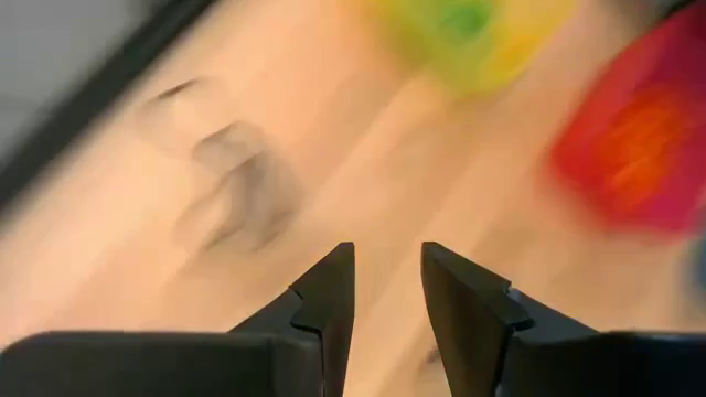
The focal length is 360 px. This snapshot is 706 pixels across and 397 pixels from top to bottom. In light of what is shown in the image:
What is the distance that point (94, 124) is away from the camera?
10.03 inches

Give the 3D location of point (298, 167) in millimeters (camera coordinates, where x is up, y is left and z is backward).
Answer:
(28, 47, -292)

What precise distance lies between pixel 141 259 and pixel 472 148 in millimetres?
291

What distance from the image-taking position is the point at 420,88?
32.4 cm

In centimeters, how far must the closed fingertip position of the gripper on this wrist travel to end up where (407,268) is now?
20.8

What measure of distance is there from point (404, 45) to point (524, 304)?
0.301 meters

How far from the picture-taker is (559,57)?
366 mm

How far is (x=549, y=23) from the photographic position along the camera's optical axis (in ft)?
1.191

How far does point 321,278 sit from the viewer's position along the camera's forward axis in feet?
0.261

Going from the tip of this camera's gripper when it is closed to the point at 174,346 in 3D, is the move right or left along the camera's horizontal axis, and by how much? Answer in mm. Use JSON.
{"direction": "left", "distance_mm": 28}

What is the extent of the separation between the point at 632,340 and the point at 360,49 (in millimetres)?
313

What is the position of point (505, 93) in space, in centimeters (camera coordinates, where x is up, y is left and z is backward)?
(10.6, -14.6, -34.7)

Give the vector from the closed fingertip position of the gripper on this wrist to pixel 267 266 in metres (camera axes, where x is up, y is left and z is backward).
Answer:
(-0.032, 0.080, -0.171)

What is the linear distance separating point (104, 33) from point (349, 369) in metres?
0.313

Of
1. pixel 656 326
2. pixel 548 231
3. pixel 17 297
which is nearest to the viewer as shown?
pixel 17 297

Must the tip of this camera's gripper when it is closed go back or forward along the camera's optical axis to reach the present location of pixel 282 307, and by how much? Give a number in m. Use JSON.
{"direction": "back", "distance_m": 0.043}

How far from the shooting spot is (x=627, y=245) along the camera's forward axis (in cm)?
37.4

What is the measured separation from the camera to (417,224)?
0.315 metres

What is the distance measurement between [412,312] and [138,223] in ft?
0.748

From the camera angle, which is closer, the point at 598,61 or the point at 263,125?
the point at 263,125

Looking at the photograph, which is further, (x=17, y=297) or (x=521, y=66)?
(x=521, y=66)

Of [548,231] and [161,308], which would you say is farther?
[548,231]

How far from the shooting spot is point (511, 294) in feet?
0.236

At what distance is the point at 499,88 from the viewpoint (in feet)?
1.122

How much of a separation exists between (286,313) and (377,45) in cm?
29.9

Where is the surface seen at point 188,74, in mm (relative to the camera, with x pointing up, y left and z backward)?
(98, 129, -274)

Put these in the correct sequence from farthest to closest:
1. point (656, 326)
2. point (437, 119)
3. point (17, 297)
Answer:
point (656, 326) > point (437, 119) > point (17, 297)
